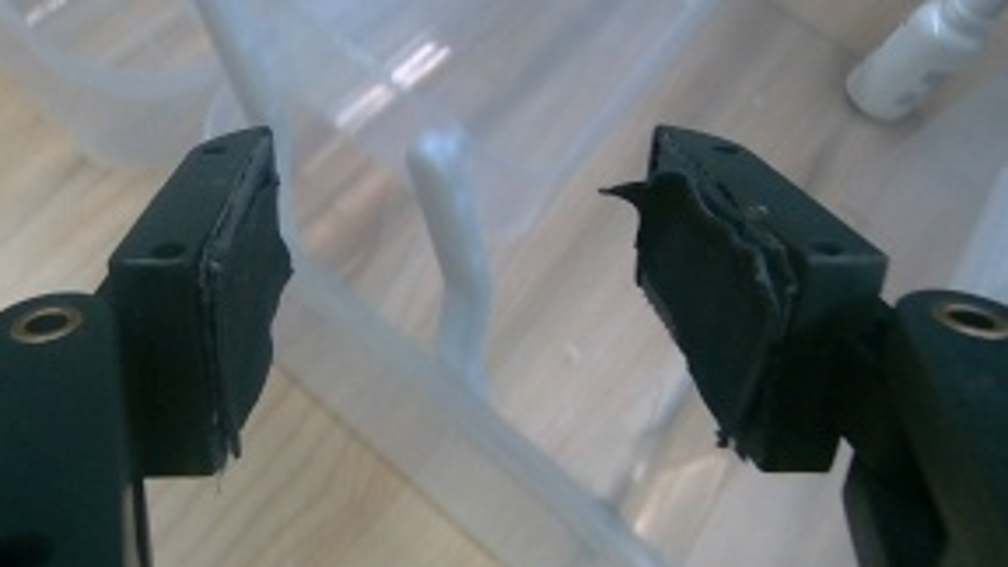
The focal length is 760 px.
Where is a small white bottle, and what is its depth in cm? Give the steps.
Location: (932, 43)
Edge pixels: (917, 11), (967, 60)
Span in the image = sqrt((967 - 917)**2 + (60 - 11)**2) = 70 px
Physical span ~ 2.9 cm
Depth = focal length * physical span / span in the image = 760 * 2.9 / 70 = 31.5 cm
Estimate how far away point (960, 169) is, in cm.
35.0
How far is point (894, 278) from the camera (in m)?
0.313
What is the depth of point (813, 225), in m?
0.082
